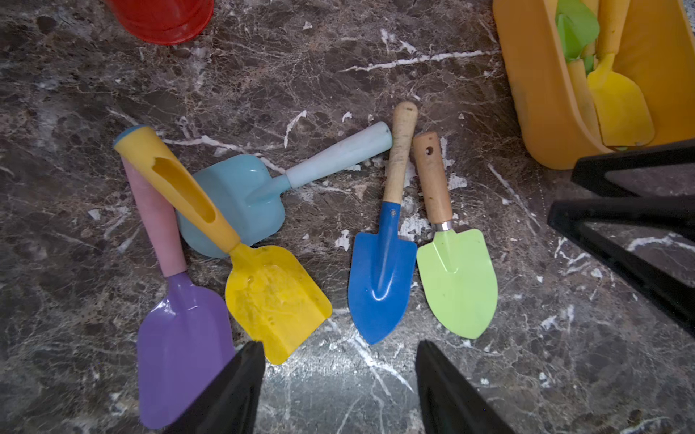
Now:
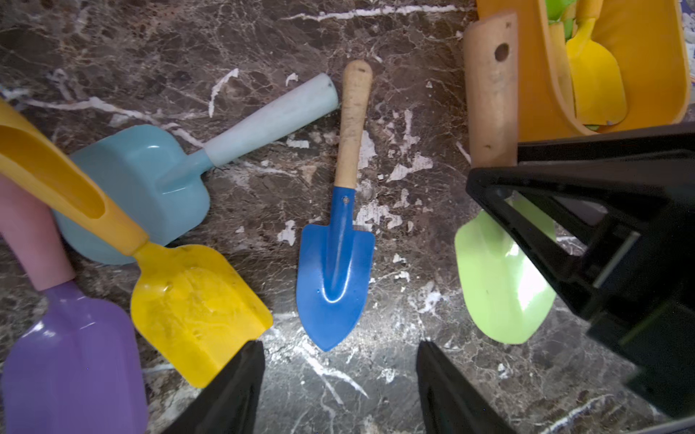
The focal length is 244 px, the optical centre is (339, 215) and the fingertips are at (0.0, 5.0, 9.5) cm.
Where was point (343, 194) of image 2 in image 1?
[391, 208]
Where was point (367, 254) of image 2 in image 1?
[409, 261]
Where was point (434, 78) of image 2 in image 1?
[466, 110]
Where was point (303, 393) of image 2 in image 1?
[356, 382]
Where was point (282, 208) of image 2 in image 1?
[339, 219]
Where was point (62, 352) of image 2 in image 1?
[175, 327]
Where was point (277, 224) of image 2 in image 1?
[335, 232]
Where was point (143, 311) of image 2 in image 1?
[233, 298]
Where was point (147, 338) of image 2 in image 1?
[237, 320]
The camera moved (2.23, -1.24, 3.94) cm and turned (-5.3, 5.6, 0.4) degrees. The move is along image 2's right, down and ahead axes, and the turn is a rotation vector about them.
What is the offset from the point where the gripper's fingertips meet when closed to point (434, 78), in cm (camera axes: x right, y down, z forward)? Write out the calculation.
Match in image 1: (466, 110)
Lens distortion: small
Corrected for the turn = (466, 110) rotated by (5.3, -5.6, -0.4) degrees = (441, 87)
Disparity in y = 87 - 78 = 9 px, too small to triangulate
Estimated depth: about 23.4 cm
Right of the camera: about 9.2 cm
Down from the camera: about -12.4 cm
Offset = (right, down, depth) - fingertips = (9.2, -12.4, 23.4) - (0.0, 5.0, 9.5) = (9.2, -17.4, 13.9) cm
Would the fingertips close on that exact spot? no
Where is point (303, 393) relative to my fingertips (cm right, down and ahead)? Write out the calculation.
Match in image 1: (356, 382)
Lens distortion: small
Corrected for the turn = (356, 382) rotated by (5.3, -5.6, -0.4) degrees = (333, 350)
Disparity in y = 350 - 393 = -43 px
Pixels from centre = 350 - 215 = 135 px
Depth = (focal length * move down - pixels from centre * move ahead) / disparity = (244 * (-1.24) - 135 * 3.94) / (-43) = (-302.56 - 531.9) / (-43) = -834.46 / (-43) = 19.4 cm
Right of the camera: about -2.8 cm
Down from the camera: about 13.3 cm
Offset = (right, down, depth) - fingertips = (-2.8, 13.3, 19.4) - (0.0, 5.0, 9.5) = (-2.8, 8.3, 9.9) cm
Would the fingertips close on that exact spot? no
